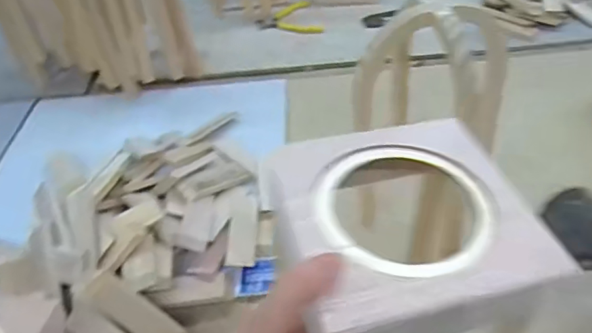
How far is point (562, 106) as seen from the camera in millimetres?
673

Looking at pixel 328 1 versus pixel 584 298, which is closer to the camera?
pixel 584 298

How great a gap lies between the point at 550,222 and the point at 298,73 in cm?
55.2

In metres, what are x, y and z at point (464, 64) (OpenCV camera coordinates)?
(0.136, -0.083, 0.406)

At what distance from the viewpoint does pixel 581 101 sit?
26.37 inches

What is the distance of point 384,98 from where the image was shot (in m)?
0.577

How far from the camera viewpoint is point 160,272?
1.688ft

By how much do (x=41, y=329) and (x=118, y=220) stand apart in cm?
14.7

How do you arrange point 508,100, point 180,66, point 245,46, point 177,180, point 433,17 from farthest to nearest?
point 245,46 > point 180,66 > point 508,100 > point 177,180 > point 433,17

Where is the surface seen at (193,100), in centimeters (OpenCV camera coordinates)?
(-16.9, -11.0, 86.8)

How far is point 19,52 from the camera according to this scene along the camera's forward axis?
84.3 cm

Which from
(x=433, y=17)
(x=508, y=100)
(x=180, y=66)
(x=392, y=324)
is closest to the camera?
(x=392, y=324)

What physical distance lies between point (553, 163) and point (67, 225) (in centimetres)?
55.2

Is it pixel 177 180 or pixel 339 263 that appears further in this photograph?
pixel 177 180

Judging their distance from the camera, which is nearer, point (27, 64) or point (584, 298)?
point (584, 298)

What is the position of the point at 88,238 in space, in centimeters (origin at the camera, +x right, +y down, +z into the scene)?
(-20.2, 6.9, 52.9)

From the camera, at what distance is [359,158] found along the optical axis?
0.290 meters

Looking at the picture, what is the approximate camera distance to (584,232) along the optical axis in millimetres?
361

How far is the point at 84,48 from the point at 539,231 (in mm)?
757

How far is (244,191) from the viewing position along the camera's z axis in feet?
2.074

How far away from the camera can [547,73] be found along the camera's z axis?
0.709 m

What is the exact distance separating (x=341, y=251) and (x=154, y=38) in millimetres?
633

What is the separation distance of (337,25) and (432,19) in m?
0.521
